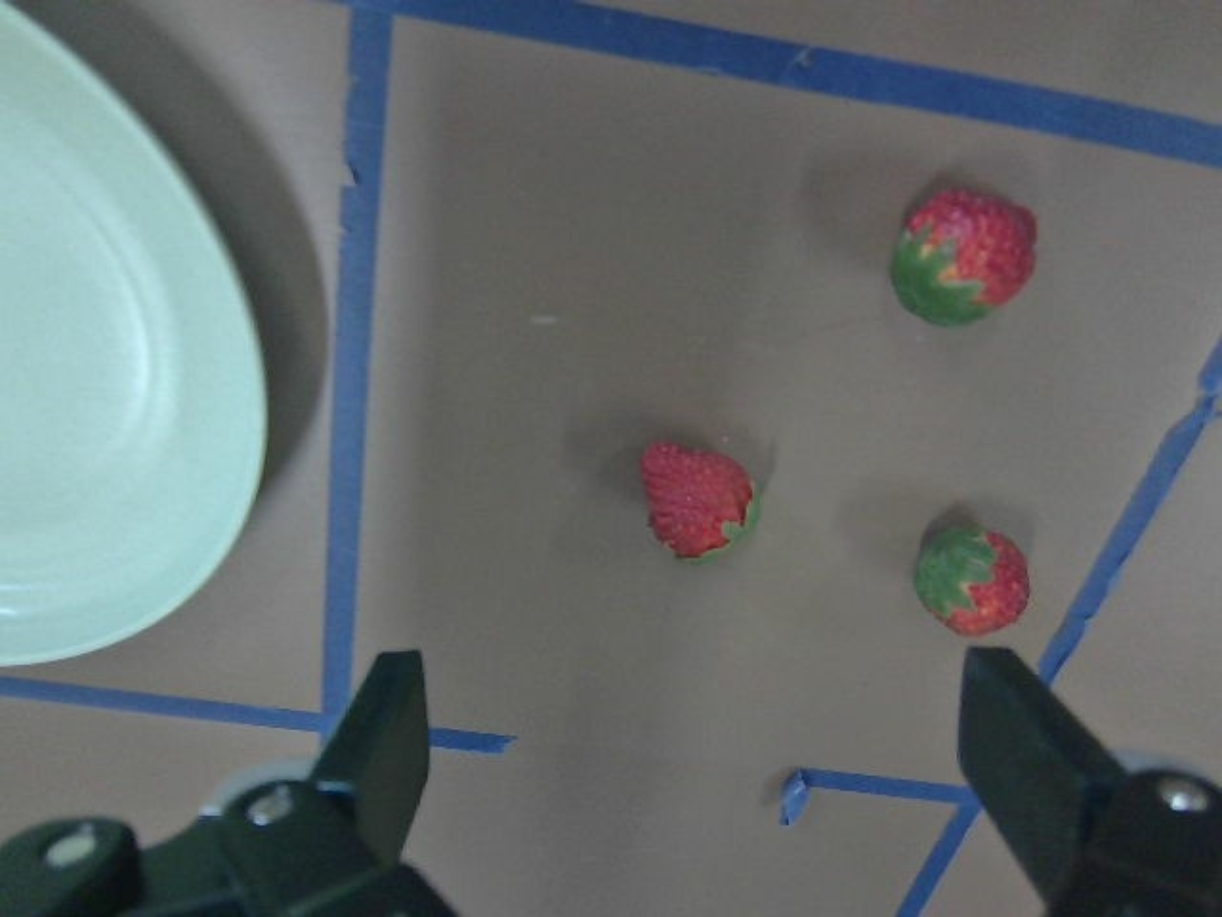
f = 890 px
The strawberry at pixel (965,249) is approximately 30 mm in width.
As for the plate and the strawberry at pixel (965,249), the farther away is the plate.
